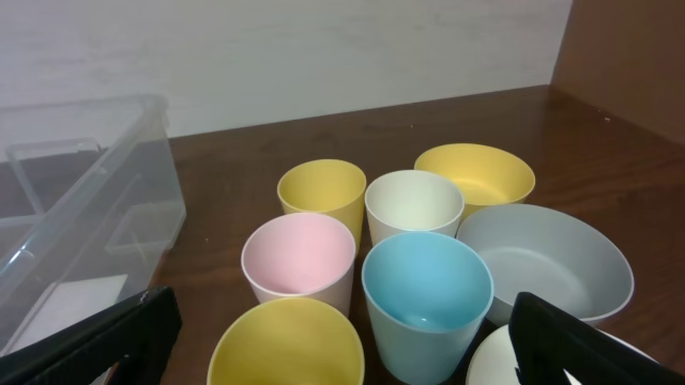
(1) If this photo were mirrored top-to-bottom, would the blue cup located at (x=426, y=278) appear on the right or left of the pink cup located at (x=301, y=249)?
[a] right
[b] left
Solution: [a] right
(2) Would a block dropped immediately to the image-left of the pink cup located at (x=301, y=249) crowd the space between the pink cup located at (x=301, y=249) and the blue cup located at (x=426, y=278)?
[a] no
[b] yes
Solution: [a] no
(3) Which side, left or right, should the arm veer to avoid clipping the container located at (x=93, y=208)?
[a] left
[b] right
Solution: [b] right
